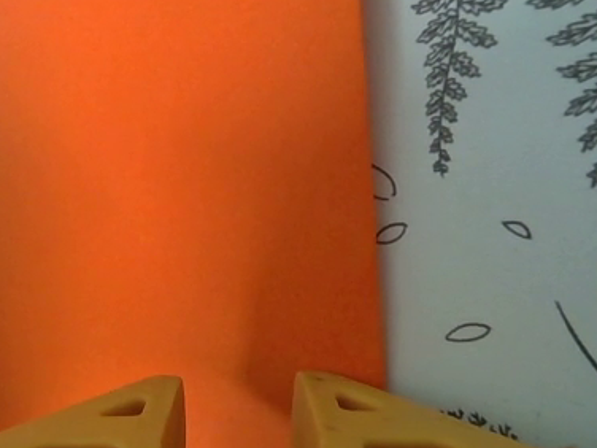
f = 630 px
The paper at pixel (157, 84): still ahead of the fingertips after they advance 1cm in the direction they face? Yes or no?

yes

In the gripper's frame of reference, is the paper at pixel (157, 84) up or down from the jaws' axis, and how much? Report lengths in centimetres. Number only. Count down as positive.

-4.0

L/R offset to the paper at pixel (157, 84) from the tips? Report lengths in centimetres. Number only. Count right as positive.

-1.4

